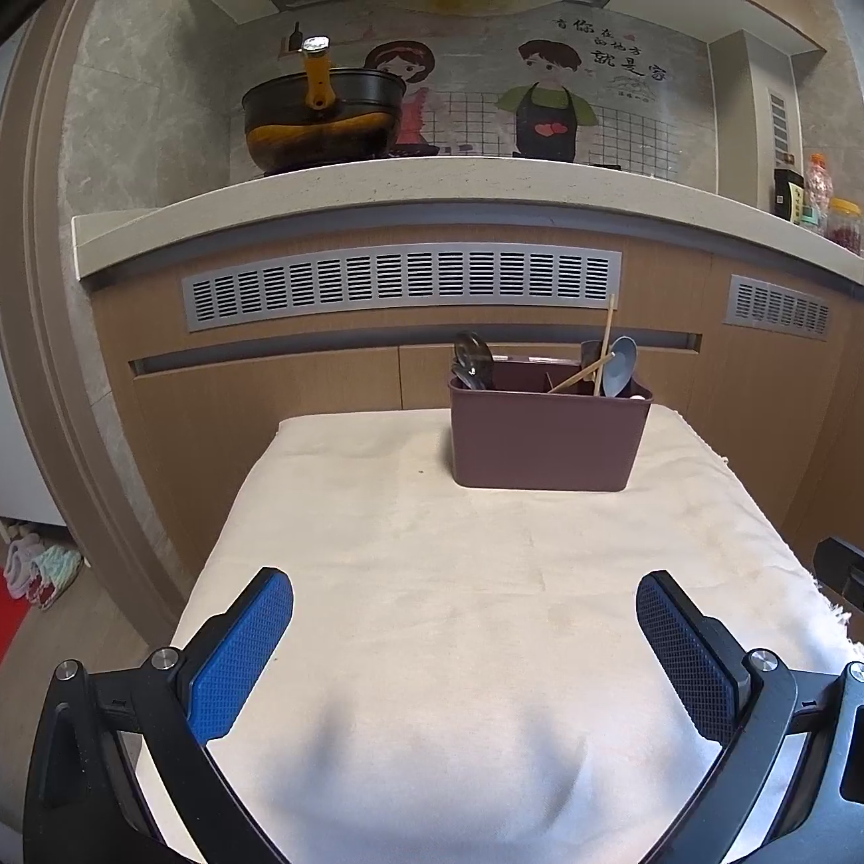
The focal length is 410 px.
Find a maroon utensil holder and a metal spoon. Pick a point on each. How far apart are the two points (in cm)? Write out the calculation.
Maroon utensil holder: at (518, 436), depth ~ 36.4 cm
Metal spoon: at (474, 355), depth ~ 38.1 cm
Gap across the image ~ 8.7 cm
Depth gap = 38.1 - 36.4 = 1.7 cm
Total distance = sqrt(gap across the image**2 + depth gap**2) = sqrt(8.7**2 + 1.7**2) = 8.9 cm
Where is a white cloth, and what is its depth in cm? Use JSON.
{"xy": [462, 694], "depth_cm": 21.7}
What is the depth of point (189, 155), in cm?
57.4
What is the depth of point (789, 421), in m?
0.60
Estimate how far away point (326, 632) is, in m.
0.25
